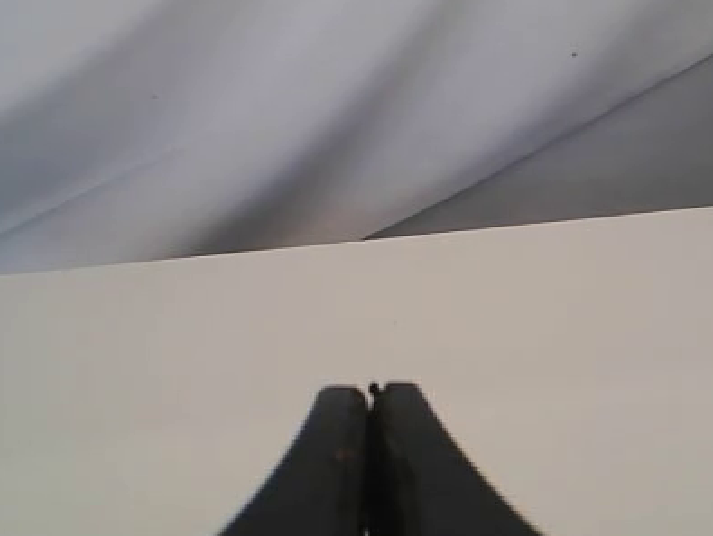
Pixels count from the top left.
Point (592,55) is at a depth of 36.0 in.
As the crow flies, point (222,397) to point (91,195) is 21.6 in.
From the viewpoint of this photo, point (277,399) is 20.4 in away.
